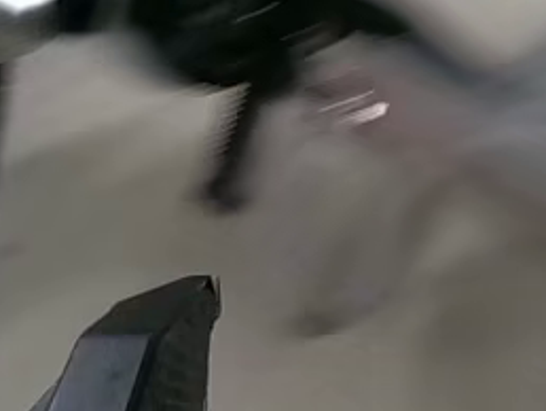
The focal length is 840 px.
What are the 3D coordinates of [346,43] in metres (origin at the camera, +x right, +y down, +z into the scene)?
(0.021, -0.045, 0.234)

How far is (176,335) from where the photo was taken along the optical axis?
0.081 meters

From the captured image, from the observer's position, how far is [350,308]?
0.215 meters

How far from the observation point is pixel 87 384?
0.071m

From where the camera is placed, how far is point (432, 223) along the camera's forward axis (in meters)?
0.223

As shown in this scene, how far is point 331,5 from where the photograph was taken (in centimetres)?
22.5

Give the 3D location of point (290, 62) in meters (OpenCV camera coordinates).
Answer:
(0.005, -0.039, 0.231)

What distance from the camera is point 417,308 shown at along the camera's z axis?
0.205m

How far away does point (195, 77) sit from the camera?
0.225 meters

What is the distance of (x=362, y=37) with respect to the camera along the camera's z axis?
0.767 feet

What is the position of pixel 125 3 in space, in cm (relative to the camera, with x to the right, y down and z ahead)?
(-3.5, -4.9, 20.7)

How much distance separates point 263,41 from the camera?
0.736ft

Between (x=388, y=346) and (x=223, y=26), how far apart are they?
0.091 meters
